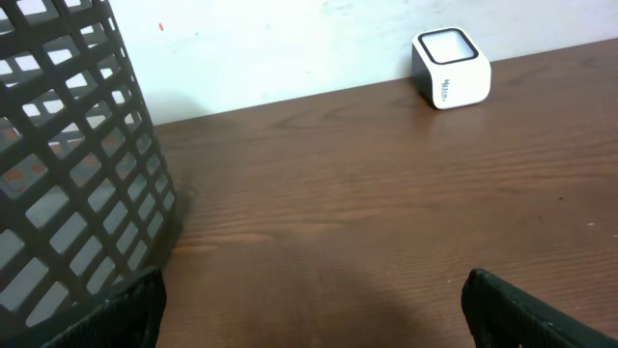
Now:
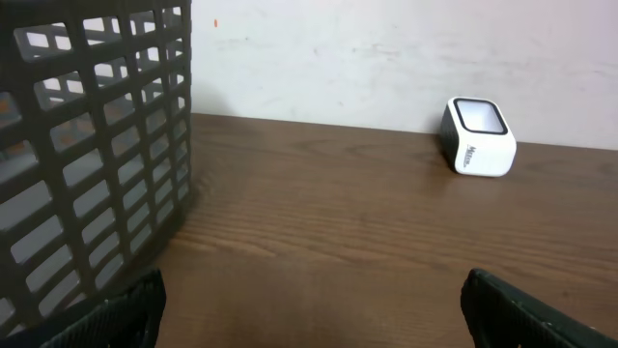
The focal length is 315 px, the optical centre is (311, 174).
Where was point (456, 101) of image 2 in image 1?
[420, 37]
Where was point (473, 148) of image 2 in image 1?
[447, 80]
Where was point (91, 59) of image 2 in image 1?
[15, 101]
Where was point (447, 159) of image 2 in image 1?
[425, 98]
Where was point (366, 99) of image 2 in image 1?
[332, 60]
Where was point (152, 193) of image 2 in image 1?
[134, 212]
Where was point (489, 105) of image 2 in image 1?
[455, 32]
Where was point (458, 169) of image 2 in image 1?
[438, 105]
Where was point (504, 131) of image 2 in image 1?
[475, 55]
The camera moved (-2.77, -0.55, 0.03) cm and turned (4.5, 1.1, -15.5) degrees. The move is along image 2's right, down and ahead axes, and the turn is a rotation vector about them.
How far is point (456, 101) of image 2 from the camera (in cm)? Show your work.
Match in image 1: (420, 37)
Lens distortion: small
With the camera's turn undone = (420, 37) rotated by (-4.5, -1.1, 15.5) degrees = (439, 98)
Parallax in x = 439 - 456 = -17 px
Pixels from centre = 439 - 311 = 128 px
Depth = (focal length * move right - pixels from centre * move ahead) / parallax = (315 * (-2.77) - 128 * 0.03) / (-17) = (-872.55 - 3.84) / (-17) = -876.39 / (-17) = 51.6 cm
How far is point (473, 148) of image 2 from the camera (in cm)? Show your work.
Match in image 1: (447, 80)
Lens distortion: small
With the camera's turn undone = (447, 80) rotated by (-4.5, -1.1, 15.5) degrees = (454, 144)
Parallax in x = 454 - 473 = -19 px
Pixels from centre = 454 - 311 = 143 px
Depth = (focal length * move right - pixels from centre * move ahead) / parallax = (315 * (-2.77) - 143 * 0.03) / (-19) = (-872.55 - 4.29) / (-19) = -876.84 / (-19) = 46.1 cm
